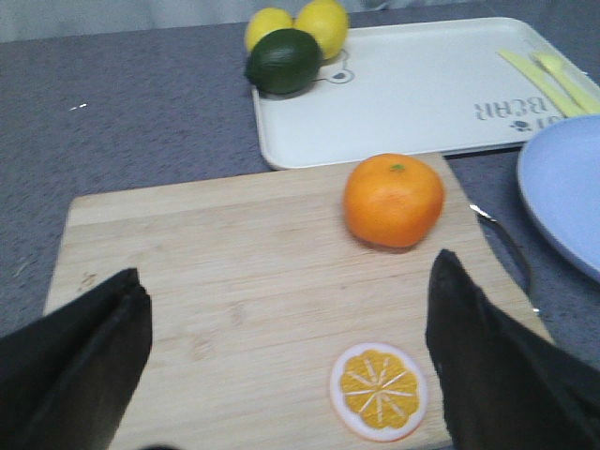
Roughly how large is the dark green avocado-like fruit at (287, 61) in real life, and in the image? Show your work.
True size ≈ 7.4 cm
Edge pixels: (252, 50), (317, 72)
Size in pixels = √((317 − 252)² + (72 − 50)²) = 69 px
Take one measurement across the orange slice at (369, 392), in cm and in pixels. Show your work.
True size ≈ 5.7 cm
Edge pixels: (330, 392), (427, 392)
Size in pixels = 427 − 330 = 97 px
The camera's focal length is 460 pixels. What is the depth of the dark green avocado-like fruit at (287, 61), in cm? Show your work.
Depth = focal length × true size / size in pixels = 460 × 7.4 / 69 = 49.3 cm
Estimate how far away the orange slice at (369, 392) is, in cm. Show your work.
Depth = focal length × true size / size in pixels = 460 × 5.7 / 97 = 27.0 cm
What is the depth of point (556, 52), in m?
0.571
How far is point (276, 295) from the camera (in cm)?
32.4
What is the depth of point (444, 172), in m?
0.416
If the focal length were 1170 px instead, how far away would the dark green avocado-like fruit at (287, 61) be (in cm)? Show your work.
Depth = focal length × true size / size in pixels = 1170 × 7.4 / 69 = 125.5 cm
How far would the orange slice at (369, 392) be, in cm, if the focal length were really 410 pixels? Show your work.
Depth = focal length × true size / size in pixels = 410 × 5.7 / 97 = 24.1 cm
